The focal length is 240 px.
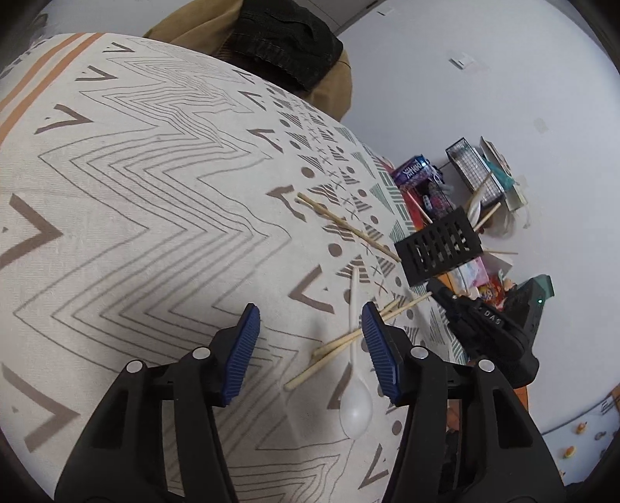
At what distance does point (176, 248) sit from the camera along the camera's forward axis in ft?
0.383

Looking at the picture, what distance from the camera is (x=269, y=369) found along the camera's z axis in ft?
0.405

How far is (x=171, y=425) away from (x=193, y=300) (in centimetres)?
6.8

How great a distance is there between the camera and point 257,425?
100mm

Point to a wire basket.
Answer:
(477, 170)

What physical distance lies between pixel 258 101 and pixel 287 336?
28.2 cm

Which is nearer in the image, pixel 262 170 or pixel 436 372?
pixel 436 372

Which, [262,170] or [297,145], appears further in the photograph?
[297,145]

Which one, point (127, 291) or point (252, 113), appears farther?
point (252, 113)

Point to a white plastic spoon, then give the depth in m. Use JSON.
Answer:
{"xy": [355, 406], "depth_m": 0.150}

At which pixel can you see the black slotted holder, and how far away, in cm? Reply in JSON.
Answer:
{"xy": [442, 248], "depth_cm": 30.3}

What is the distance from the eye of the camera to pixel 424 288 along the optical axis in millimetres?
372

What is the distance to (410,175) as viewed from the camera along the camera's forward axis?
52.3cm

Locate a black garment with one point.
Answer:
(287,43)

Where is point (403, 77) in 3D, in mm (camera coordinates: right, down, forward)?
(485, -881, 929)

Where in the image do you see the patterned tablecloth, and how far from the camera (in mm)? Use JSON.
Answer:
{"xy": [136, 217], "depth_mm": 104}

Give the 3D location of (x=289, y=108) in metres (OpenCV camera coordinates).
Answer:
(-0.032, -0.219, 0.327)

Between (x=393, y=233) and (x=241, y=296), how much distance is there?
30.4 centimetres

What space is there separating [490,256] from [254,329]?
0.863m

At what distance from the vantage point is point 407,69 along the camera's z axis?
0.905m

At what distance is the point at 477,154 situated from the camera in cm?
64.1

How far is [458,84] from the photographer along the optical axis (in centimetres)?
74.8
